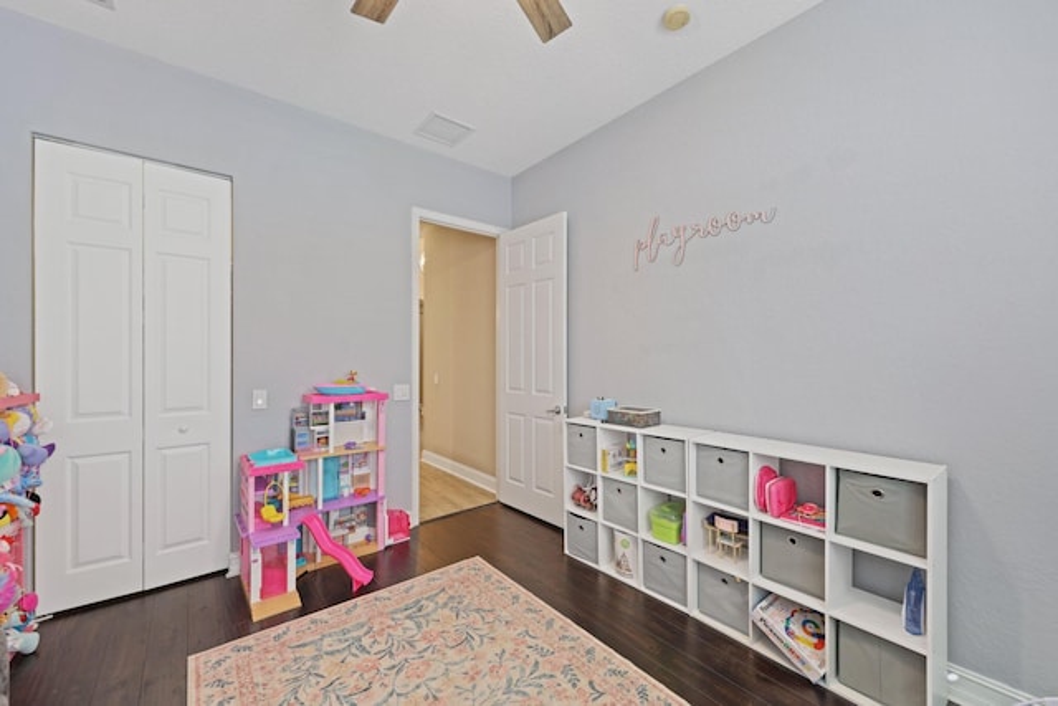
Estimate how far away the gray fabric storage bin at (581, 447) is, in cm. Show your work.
Endpoints: (581, 425), (581, 467)
Actual span ≈ 27.5 cm
Apparent span = 467 − 425 = 42 px
Focal length ≈ 440 px
Depth = focal length × actual span / apparent span = 440 × 27.5 / 42 = 288.1 cm
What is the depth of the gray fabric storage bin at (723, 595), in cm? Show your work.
Endpoints: (698, 563), (747, 635)
Actual span ≈ 41.9 cm
Apparent span = √((747 − 698)² + (635 − 563)²) = 87 px
Depth = focal length × actual span / apparent span = 440 × 41.9 / 87 = 211.9 cm
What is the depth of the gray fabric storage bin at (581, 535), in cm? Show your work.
Endpoints: (568, 513), (597, 563)
Actual span ≈ 37.8 cm
Apparent span = √((597 − 568)² + (563 − 513)²) = 58 px
Depth = focal length × actual span / apparent span = 440 × 37.8 / 58 = 286.8 cm
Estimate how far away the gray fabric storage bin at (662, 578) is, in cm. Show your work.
Endpoints: (645, 543), (685, 605)
Actual span ≈ 40.1 cm
Apparent span = √((685 − 645)² + (605 − 543)²) = 74 px
Depth = focal length × actual span / apparent span = 440 × 40.1 / 74 = 238.4 cm
